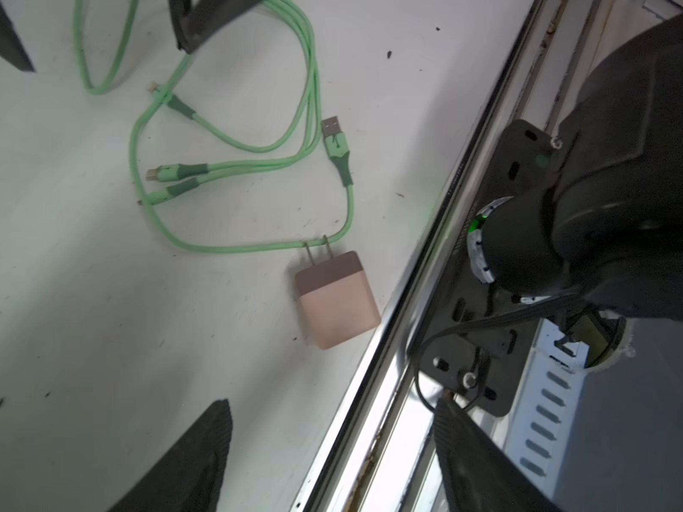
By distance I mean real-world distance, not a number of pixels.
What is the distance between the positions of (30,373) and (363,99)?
10.62 inches

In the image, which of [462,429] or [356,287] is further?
[356,287]

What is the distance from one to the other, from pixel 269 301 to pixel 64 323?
11.9 centimetres

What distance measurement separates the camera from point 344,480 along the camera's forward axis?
173 mm

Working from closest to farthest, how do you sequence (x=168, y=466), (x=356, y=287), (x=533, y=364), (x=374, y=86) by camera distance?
1. (x=168, y=466)
2. (x=356, y=287)
3. (x=533, y=364)
4. (x=374, y=86)

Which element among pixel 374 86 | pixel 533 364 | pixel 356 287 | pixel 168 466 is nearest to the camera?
pixel 168 466

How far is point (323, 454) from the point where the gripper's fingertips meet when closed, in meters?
0.101

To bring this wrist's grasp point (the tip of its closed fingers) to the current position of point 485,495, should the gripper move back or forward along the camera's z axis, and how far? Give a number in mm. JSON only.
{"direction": "back", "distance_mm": 29}

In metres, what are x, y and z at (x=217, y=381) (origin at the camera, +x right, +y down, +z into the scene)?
(-0.075, 0.071, 0.172)

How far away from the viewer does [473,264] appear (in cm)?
19.7

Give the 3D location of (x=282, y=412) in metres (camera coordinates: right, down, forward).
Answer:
(-0.036, 0.089, 0.175)

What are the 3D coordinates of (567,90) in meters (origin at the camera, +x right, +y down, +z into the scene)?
(0.196, -0.135, 0.253)

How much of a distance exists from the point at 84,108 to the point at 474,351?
30.1 cm

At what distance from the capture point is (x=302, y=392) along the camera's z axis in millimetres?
179

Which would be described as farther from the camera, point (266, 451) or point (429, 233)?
point (429, 233)

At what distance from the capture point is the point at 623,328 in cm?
21.0

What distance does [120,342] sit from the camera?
0.551ft

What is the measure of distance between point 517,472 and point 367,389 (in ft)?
0.412

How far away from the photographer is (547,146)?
0.225 metres

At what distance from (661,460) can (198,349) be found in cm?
31.4

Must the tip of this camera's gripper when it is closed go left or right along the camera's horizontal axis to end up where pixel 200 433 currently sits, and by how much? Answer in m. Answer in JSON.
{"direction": "left", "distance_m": 0.036}

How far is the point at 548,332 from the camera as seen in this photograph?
0.653 ft

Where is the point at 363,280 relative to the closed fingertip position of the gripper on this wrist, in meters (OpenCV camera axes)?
(0.015, -0.036, 0.075)

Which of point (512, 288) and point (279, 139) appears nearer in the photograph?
point (512, 288)

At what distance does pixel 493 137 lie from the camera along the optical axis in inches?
9.17

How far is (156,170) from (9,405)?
14.8cm

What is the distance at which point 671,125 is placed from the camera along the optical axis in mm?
90
